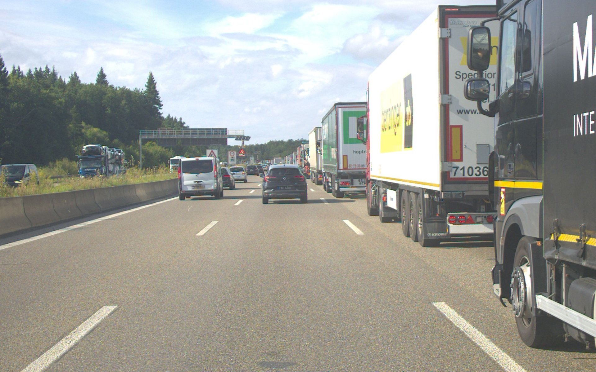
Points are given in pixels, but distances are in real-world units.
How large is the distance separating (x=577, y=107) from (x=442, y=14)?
1003cm

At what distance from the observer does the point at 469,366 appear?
816cm

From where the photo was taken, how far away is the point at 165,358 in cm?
846

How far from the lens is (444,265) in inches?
628

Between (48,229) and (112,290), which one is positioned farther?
(48,229)

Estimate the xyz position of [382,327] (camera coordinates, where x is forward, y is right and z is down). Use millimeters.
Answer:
(9996, 815, 1356)

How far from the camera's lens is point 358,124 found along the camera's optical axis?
44053mm

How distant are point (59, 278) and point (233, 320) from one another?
4.71 m

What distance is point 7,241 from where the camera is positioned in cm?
2171

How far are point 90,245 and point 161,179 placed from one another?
35.4m

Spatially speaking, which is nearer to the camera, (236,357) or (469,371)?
(469,371)

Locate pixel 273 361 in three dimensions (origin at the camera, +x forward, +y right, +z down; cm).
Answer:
(827, -18, 139)

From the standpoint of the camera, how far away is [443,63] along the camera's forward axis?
16647mm

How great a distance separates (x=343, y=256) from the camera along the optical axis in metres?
17.5

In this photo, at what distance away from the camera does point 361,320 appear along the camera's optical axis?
10.5 m

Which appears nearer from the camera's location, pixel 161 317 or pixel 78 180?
pixel 161 317

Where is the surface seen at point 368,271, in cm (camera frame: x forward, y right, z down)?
(1514, 103, 126)

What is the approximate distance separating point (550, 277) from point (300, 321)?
3007mm

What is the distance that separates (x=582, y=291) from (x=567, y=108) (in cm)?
125

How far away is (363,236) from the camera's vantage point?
22.3m

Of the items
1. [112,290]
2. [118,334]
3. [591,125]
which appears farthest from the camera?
[112,290]

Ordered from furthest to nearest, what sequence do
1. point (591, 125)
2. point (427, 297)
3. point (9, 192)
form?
point (9, 192), point (427, 297), point (591, 125)

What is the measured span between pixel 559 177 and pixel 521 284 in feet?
4.74
